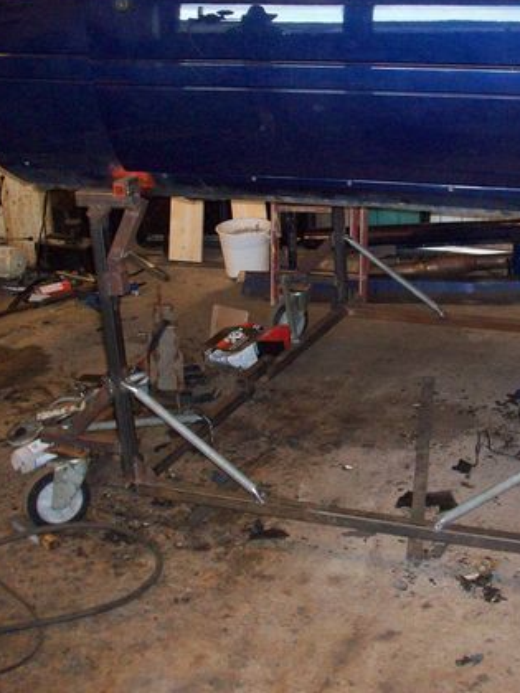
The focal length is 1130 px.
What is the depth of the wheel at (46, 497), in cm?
285.4
